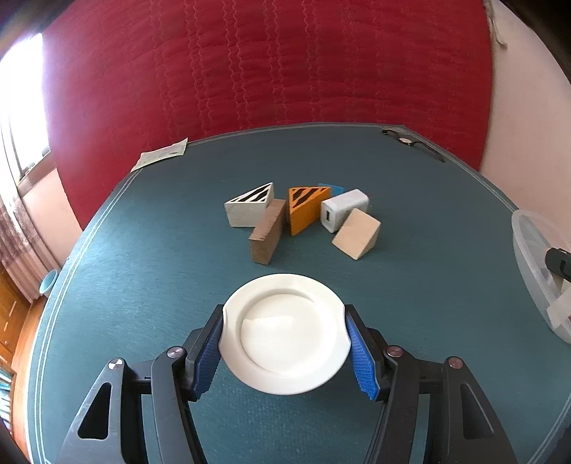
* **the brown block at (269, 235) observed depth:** 178 millimetres
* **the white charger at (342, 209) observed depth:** 192 millimetres
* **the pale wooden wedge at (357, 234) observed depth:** 187 millimetres
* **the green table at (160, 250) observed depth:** 210 millimetres
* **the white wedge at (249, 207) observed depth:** 204 millimetres
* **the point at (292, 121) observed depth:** 527 millimetres
